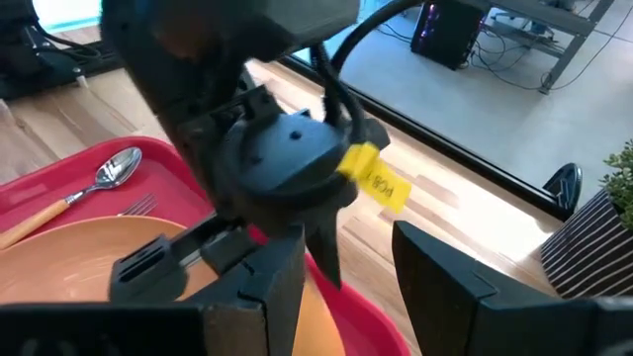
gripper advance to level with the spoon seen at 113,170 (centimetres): 27.8
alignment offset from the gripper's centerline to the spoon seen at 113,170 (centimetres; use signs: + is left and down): +27.2, +7.2
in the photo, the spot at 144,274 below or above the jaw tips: below
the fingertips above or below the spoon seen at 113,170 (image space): below
